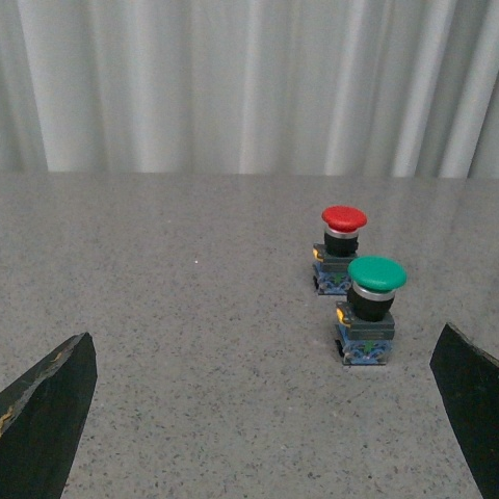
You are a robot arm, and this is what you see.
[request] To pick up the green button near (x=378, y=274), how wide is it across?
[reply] 36 millimetres
